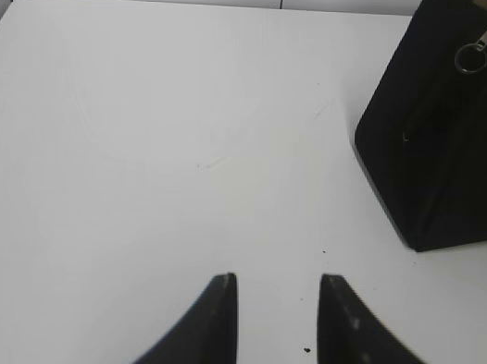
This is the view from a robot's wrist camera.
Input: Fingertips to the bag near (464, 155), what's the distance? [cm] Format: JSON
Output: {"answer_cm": 23.8}
